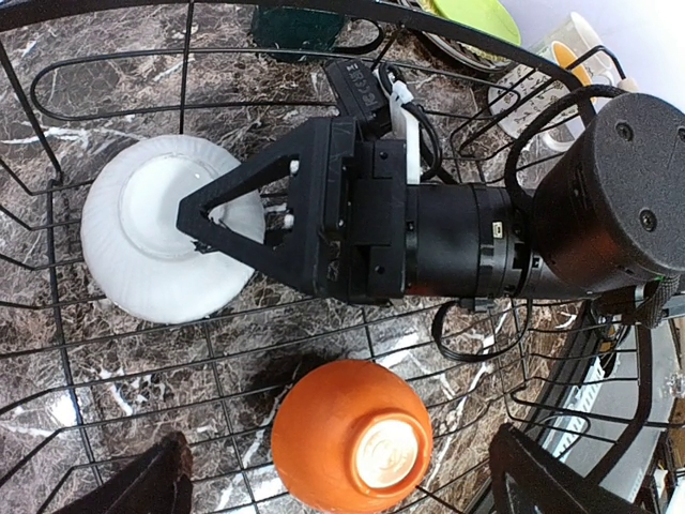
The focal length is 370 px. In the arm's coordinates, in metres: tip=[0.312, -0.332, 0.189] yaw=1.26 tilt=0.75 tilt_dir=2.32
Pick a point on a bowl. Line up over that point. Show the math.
Bowl: pixel (353, 434)
Spot straight below the gripper: (240, 383)
Error right in the picture ≈ 0.047 m
Error up in the picture ≈ -0.021 m
Picture right, in the arm's axes = (cos(yaw), sin(yaw)) = (cos(1.26), sin(1.26)) = (0.306, 0.952)
Picture up, in the arm's axes = (-sin(yaw), cos(yaw)) = (-0.952, 0.306)
Move = error right · picture right + error up · picture up = 0.047 · (0.306, 0.952) + (-0.021) · (-0.952, 0.306) = (0.034, 0.038) m
Goal = tip + move = (0.312, -0.332) + (0.034, 0.038) = (0.346, -0.294) m
Distance to move = √(0.034² + 0.038²) = 0.051 m
Lined up before moving (within 0.02 m)? 0.051 ≥ 0.02, so no
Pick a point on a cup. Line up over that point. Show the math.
Cup: pixel (558, 53)
Spot straight below the gripper: (240, 383)
Error right in the picture ≈ 0.299 m
Error up in the picture ≈ 0.325 m
Picture right, in the arm's axes = (cos(yaw), sin(yaw)) = (cos(1.26), sin(1.26)) = (0.306, 0.952)
Picture up, in the arm's axes = (-sin(yaw), cos(yaw)) = (-0.952, 0.306)
Move = error right · picture right + error up · picture up = 0.299 · (0.306, 0.952) + 0.325 · (-0.952, 0.306) = (-0.218, 0.384) m
Goal = tip + move = (0.312, -0.332) + (-0.218, 0.384) = (0.094, 0.052) m
Distance to move = √((-0.218)² + 0.384²) = 0.442 m
Lined up before moving (within 0.02 m)? 0.442 ≥ 0.02, so no
